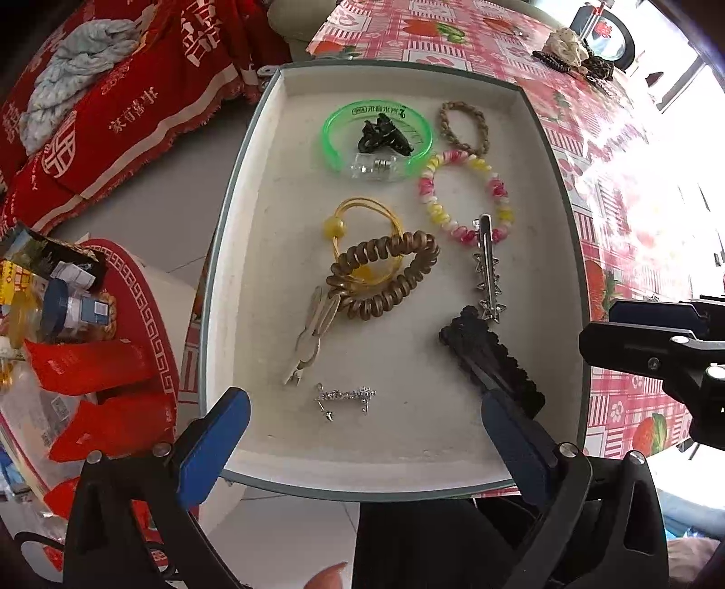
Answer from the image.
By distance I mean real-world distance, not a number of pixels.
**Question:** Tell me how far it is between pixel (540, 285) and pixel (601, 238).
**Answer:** About 0.098m apart.

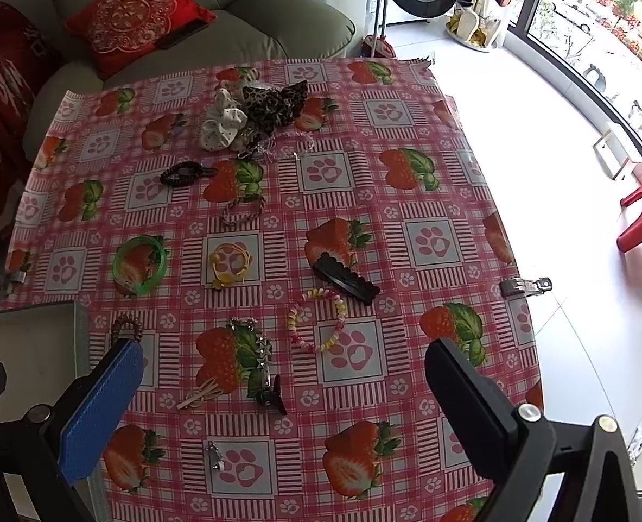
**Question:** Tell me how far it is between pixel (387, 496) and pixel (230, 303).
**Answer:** About 0.284m apart.

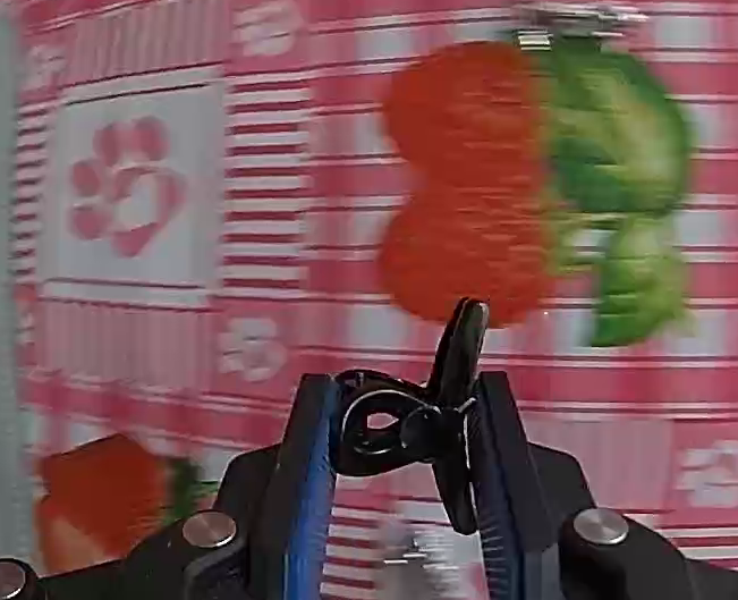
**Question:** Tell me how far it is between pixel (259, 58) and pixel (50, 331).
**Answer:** About 0.116m apart.

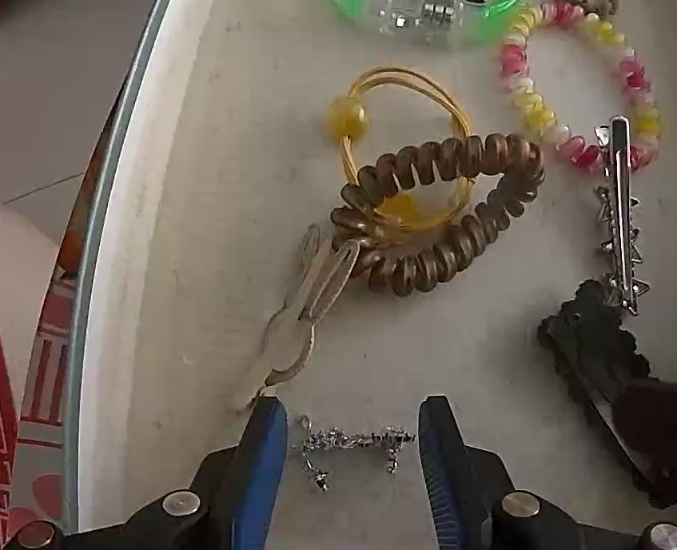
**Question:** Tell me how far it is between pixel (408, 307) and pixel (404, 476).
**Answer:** About 0.049m apart.

